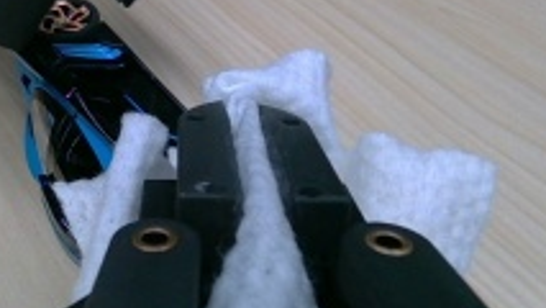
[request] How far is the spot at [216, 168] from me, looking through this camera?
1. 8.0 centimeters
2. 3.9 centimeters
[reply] 1.
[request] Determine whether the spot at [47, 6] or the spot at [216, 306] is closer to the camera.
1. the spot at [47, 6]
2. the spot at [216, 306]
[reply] 2.
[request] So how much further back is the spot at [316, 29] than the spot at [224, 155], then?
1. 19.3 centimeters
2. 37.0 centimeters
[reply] 1.
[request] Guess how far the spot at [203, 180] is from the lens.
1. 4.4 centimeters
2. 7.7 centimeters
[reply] 2.
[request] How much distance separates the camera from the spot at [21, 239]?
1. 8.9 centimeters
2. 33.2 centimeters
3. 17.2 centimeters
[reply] 3.
